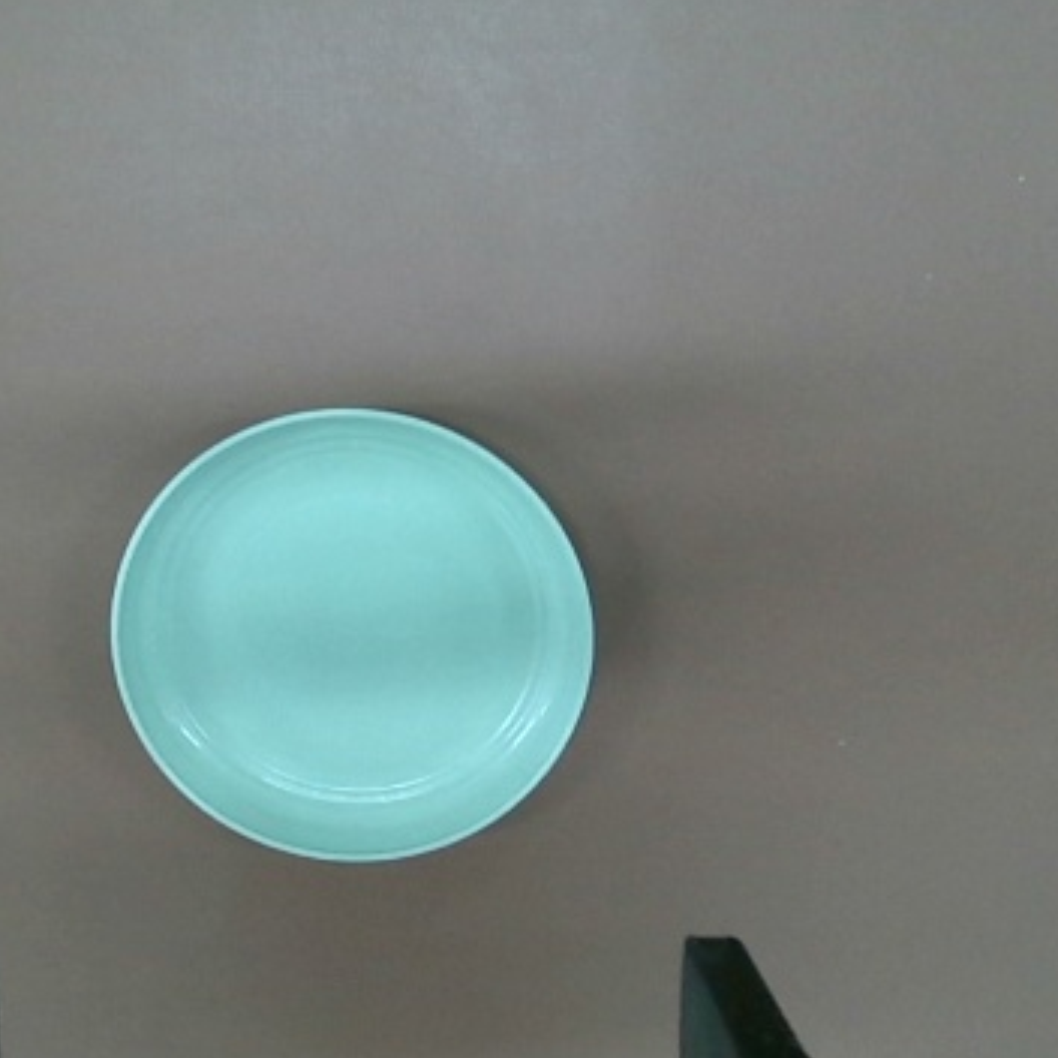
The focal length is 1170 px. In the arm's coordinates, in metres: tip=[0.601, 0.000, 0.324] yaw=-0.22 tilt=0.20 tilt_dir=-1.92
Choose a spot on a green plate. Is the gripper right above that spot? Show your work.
Green plate: pixel (356, 608)
Going straight down, the gripper lands at: (408, 451)
Offset right in the picture ≈ -0.024 m
Offset up in the picture ≈ -0.068 m
Picture right, in the arm's axes = (cos(yaw), sin(yaw)) = (cos(-0.22), sin(-0.22)) = (0.976, -0.218)
Picture up, in the arm's axes = (-sin(yaw), cos(yaw)) = (0.218, 0.976)
Move = offset right * picture right + offset up * picture up = -0.024 * (0.976, -0.218) + (-0.068) * (0.218, 0.976) = (-0.038, -0.061) m
Target = tip + move = (0.601, 0.000) + (-0.038, -0.061) = (0.563, -0.061) m
Length of the move = sqrt((-0.038)^2 + (-0.061)^2) = 0.072 m
Lined up (within 0.02 m)? 0.072 >= 0.02, so no
